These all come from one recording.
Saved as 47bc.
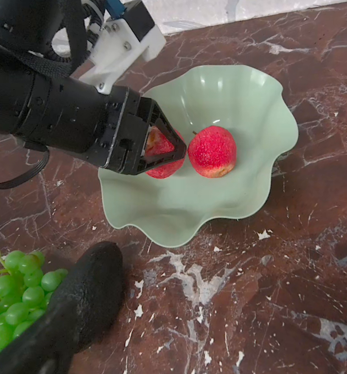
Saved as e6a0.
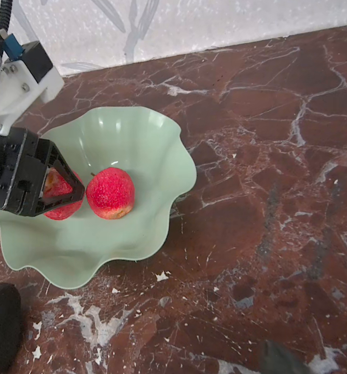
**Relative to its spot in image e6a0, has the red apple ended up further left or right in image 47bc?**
right

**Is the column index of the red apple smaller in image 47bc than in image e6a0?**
no

